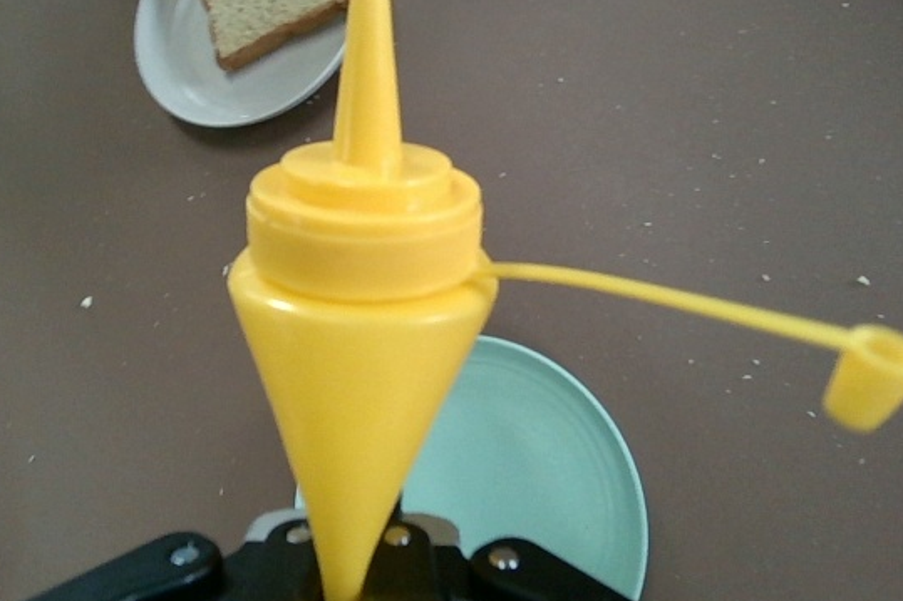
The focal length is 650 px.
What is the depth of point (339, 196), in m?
0.088
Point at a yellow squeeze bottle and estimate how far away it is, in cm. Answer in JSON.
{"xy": [361, 292], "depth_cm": 8.8}
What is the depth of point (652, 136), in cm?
38.9
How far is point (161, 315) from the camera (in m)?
0.475
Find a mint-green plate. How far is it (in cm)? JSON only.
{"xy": [525, 456], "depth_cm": 36.7}
